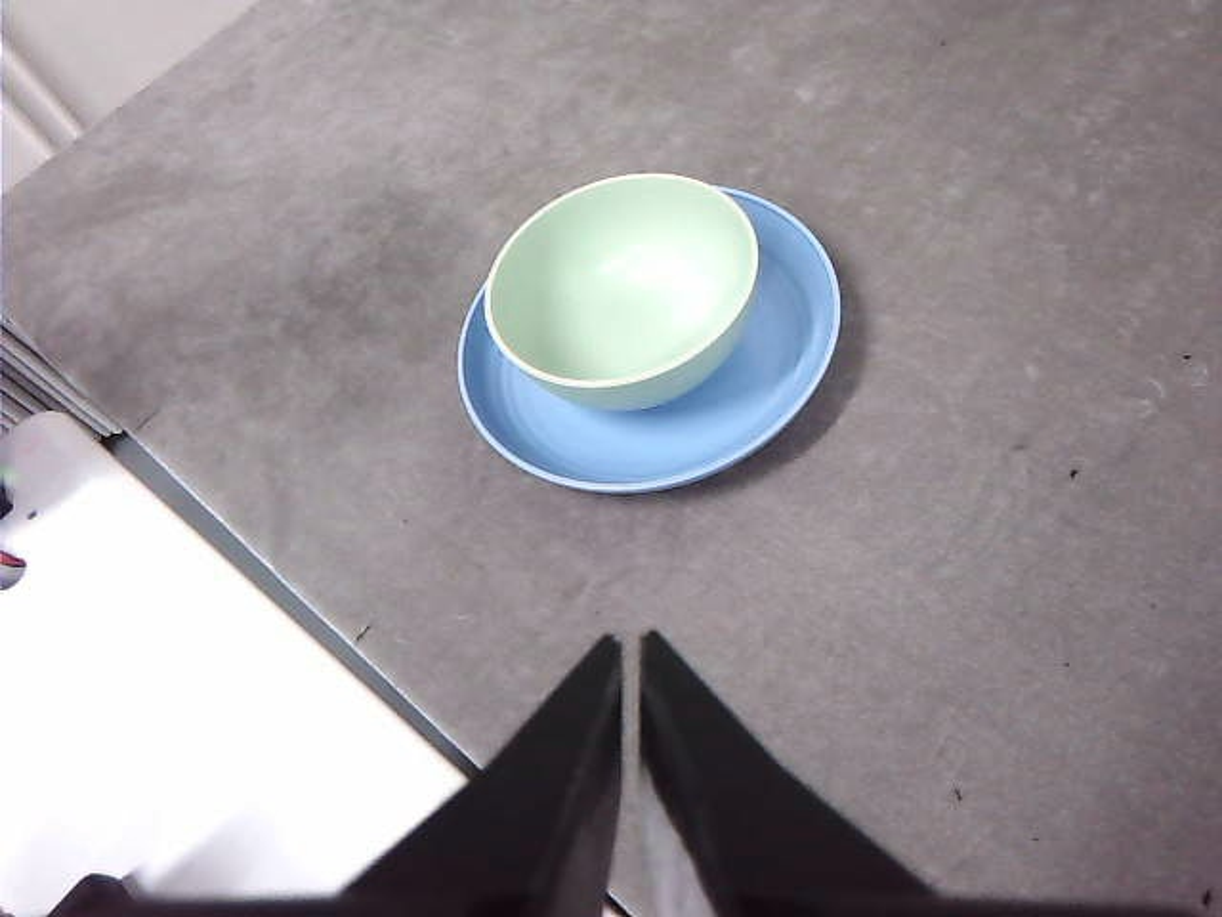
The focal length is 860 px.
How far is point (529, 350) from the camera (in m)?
0.431
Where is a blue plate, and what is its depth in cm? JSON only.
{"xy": [673, 444], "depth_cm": 41.8}
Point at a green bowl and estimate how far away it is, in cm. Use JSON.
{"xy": [617, 300], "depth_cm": 46.4}
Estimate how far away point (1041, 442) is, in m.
0.384
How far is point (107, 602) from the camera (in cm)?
44.5
